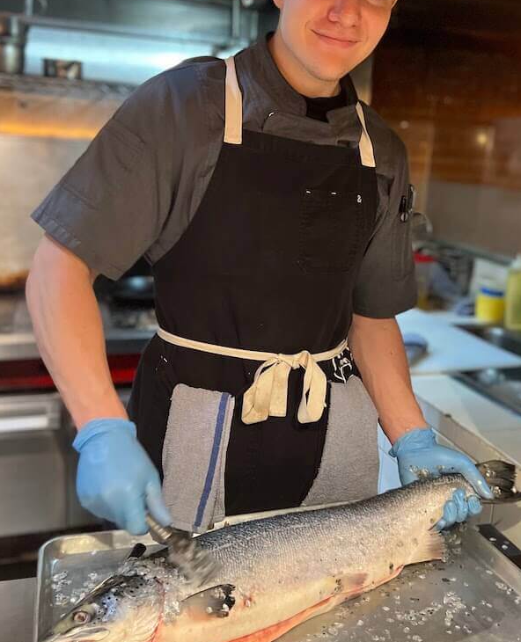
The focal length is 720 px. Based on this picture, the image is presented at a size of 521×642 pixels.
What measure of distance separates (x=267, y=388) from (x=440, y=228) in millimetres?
2325

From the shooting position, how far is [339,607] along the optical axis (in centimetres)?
114

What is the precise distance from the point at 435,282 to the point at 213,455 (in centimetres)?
202

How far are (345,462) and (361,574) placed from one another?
13.5 inches

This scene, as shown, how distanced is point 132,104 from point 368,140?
1.58 ft

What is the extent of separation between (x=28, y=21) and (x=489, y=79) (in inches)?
72.9

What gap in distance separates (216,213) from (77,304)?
30 cm

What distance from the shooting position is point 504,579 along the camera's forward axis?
124 cm

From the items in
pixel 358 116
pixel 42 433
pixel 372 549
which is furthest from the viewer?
pixel 42 433

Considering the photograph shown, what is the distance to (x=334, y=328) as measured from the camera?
1.47 metres

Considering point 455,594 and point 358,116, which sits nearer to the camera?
point 455,594

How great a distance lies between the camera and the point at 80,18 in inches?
116

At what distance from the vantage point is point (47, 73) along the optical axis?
2857mm

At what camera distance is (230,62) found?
1396 millimetres

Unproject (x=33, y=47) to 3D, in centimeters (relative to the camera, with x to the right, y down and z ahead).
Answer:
(-97, -116, 302)

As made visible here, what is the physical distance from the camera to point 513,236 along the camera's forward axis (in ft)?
9.81

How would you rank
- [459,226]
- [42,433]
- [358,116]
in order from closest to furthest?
[358,116] → [42,433] → [459,226]

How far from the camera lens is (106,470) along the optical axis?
108cm

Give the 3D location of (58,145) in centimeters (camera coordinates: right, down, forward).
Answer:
(-84, -73, 299)

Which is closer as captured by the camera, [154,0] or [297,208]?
[297,208]

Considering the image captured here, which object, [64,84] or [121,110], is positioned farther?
[64,84]

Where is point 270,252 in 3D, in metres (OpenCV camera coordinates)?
(0.02, -0.13, 1.34)

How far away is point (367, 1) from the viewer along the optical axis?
1.28 meters
